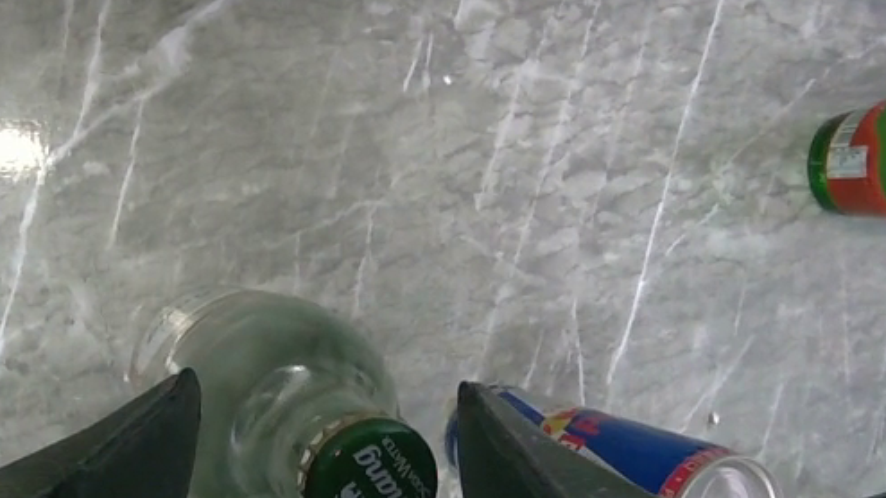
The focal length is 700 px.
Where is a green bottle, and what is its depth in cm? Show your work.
Pixel: (868, 162)
Endpoints: (868, 110), (868, 214)
Size in the image = 214 − 110 = 104 px
Actual size ≈ 5.7 cm
Depth = focal length × actual size / size in the image = 700 × 5.7 / 104 = 38.4 cm
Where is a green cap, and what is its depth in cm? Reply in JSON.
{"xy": [370, 477], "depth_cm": 12.9}
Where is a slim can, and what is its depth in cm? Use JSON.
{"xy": [702, 477], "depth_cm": 21.4}
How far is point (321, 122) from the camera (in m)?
0.297
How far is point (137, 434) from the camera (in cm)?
10.9
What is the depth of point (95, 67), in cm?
26.2
